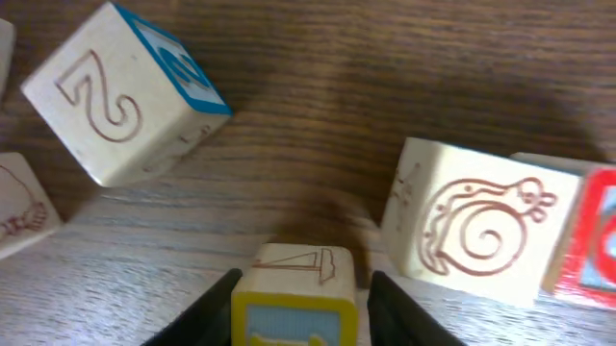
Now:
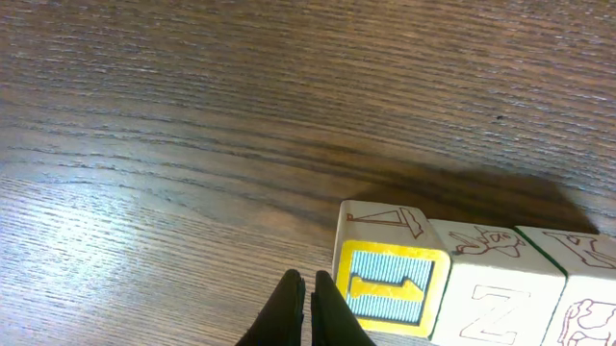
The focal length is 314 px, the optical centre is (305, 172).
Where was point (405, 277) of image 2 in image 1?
moved
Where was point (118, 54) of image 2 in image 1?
out of view
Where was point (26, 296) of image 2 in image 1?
out of view
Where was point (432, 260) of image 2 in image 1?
moved
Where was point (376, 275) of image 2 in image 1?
moved
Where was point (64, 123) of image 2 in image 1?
out of view
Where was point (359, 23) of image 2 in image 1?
out of view
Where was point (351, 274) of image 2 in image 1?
moved
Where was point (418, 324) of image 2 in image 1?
out of view
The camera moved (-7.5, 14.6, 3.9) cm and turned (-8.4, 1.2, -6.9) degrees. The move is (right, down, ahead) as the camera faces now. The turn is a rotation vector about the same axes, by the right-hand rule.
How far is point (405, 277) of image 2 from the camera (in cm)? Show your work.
Match in image 1: it moved, so can't triangulate
Estimated depth: about 8.7 cm
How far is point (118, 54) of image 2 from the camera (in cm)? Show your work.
Match in image 1: out of view, so can't triangulate
Estimated depth: about 10.9 cm
